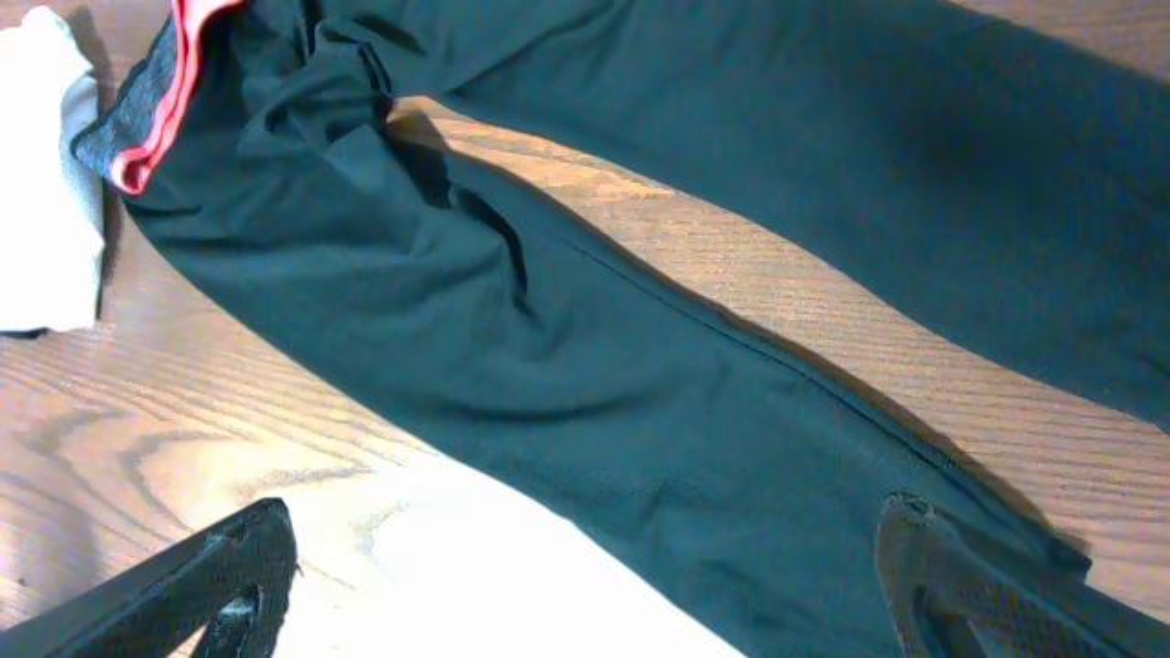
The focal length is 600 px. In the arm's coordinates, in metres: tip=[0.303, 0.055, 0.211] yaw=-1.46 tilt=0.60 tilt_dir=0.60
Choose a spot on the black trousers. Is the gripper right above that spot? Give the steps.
Black trousers: at (640, 368)
Going straight down, the gripper lands at: (713, 436)
Gap right in the image ≈ -0.037 m
Gap up in the image ≈ 0.035 m
Image right, in the arm's axes = (cos(yaw), sin(yaw)) = (cos(-1.46), sin(-1.46)) = (0.111, -0.994)
Image up, in the arm's axes = (-sin(yaw), cos(yaw)) = (0.994, 0.111)
Move = gap right × image right + gap up × image up = -0.037 × (0.111, -0.994) + 0.035 × (0.994, 0.111) = (0.031, 0.041) m
Goal = tip + move = (0.303, 0.055) + (0.031, 0.041) = (0.334, 0.096) m
Distance to move = √(0.031² + 0.041²) = 0.051 m
Lined up (within 0.02 m)? 0.051 ≥ 0.02, so no
